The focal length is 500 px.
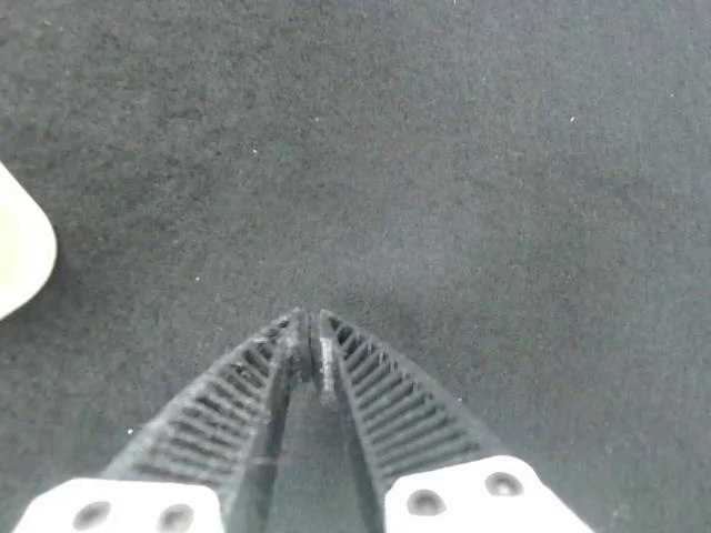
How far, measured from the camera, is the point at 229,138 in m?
0.158

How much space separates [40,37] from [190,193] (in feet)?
0.216

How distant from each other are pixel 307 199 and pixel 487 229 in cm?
6.1

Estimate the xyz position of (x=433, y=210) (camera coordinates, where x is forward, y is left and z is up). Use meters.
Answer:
(0.167, -0.028, 0.016)

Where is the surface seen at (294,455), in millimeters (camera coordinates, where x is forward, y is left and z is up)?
(145, 16, -56)

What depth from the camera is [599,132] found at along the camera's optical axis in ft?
0.609

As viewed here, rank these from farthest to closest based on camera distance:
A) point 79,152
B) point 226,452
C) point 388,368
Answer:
point 79,152 → point 388,368 → point 226,452

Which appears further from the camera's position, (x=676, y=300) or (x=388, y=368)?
(x=676, y=300)

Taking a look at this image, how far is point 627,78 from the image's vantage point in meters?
0.193

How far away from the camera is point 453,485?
7.5cm

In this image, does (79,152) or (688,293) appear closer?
(79,152)

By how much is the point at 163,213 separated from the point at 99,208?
18 millimetres

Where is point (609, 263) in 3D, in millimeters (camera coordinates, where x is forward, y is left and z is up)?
(177, -91, -2)

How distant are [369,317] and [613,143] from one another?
11.3 centimetres

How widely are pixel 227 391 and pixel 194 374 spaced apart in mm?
52

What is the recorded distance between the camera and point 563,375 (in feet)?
0.545

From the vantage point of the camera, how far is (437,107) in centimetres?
17.4

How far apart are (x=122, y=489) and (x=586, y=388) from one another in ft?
0.476

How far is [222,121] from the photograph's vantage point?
6.26 inches

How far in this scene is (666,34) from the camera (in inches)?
7.90

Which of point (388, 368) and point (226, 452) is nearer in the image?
point (226, 452)

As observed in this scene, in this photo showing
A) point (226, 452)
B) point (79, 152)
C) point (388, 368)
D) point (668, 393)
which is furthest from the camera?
point (668, 393)

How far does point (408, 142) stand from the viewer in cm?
17.0
